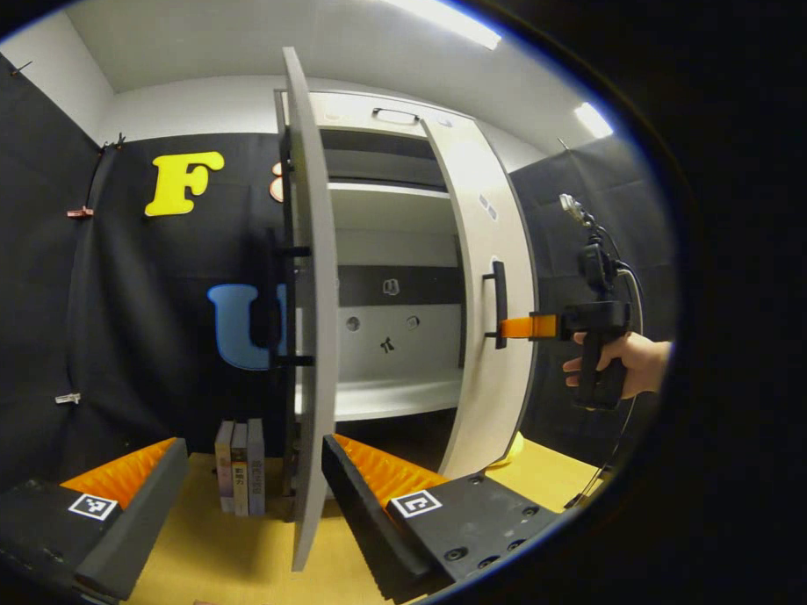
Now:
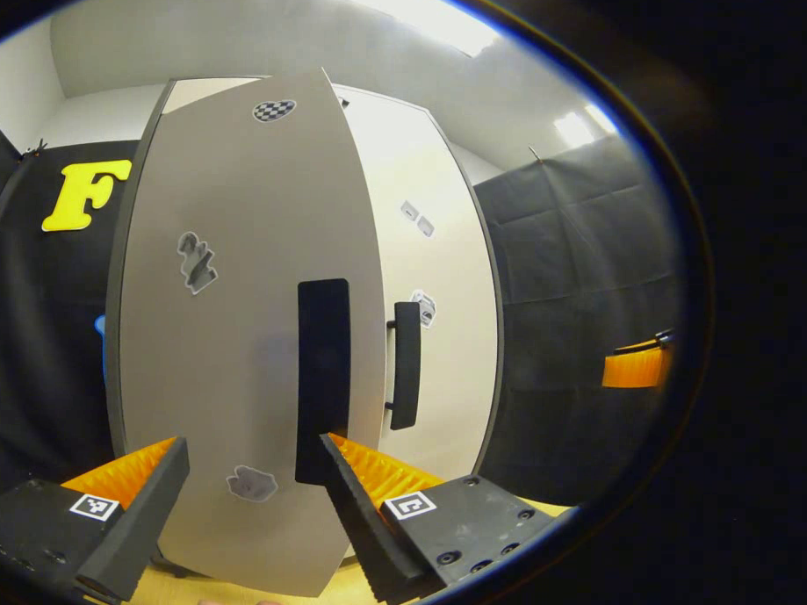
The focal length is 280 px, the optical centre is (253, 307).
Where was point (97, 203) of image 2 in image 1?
[197, 190]
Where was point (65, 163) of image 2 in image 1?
[153, 155]
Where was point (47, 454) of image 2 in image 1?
[154, 418]
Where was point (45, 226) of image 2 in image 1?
[148, 211]
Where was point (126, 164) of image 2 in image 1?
[216, 155]
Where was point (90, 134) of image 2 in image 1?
[167, 128]
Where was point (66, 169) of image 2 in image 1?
[157, 161]
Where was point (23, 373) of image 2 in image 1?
[135, 344]
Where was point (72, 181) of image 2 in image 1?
[166, 171]
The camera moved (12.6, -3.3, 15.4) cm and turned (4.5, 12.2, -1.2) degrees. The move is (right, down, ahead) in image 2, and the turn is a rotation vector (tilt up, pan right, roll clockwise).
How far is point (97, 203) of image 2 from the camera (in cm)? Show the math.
In image 1: (197, 190)
Lens distortion: too large to triangulate
Estimated depth: about 82.3 cm
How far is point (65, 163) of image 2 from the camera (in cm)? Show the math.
In image 1: (153, 155)
Lens distortion: too large to triangulate
Estimated depth: about 80.6 cm
